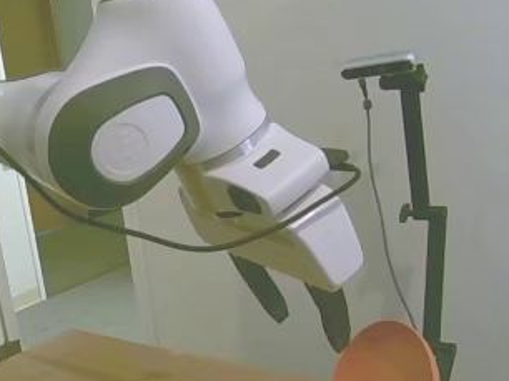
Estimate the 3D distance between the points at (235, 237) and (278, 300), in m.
0.105
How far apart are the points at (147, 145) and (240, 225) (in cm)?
15.0
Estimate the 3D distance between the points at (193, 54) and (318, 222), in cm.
14.9
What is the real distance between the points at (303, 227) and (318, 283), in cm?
7.7
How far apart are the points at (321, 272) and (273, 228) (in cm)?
5.4
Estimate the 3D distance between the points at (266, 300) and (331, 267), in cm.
16.6
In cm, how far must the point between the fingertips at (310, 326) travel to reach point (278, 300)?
4.4
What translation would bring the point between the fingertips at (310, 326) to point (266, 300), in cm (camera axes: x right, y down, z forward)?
-3.9, -2.4, 1.9
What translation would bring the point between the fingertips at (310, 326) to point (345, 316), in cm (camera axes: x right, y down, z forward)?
1.9, -1.5, -5.4
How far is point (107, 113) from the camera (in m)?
0.421
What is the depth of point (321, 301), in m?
0.541
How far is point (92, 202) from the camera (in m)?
0.452
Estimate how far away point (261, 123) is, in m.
0.498
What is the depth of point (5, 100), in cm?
51.8
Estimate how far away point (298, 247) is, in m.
0.496
